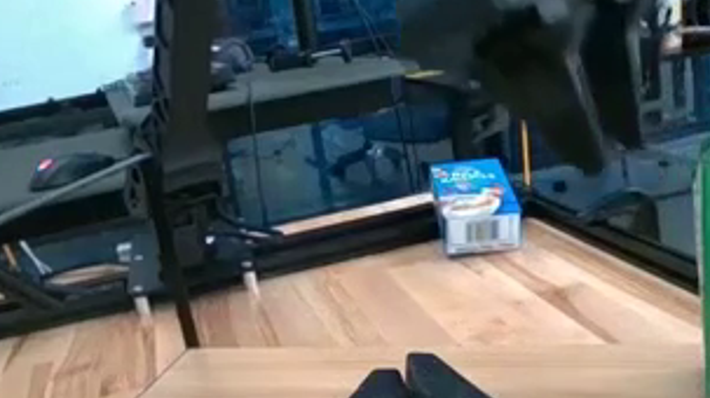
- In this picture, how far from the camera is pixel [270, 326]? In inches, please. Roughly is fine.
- approx. 25 in
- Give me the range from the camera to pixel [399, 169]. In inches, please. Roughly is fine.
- approx. 139 in
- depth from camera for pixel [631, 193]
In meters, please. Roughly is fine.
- approx. 0.73 m
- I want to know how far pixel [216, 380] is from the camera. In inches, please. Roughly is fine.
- approx. 18 in
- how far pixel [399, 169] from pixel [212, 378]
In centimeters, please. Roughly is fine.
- approx. 310 cm
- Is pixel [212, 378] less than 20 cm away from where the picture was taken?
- no
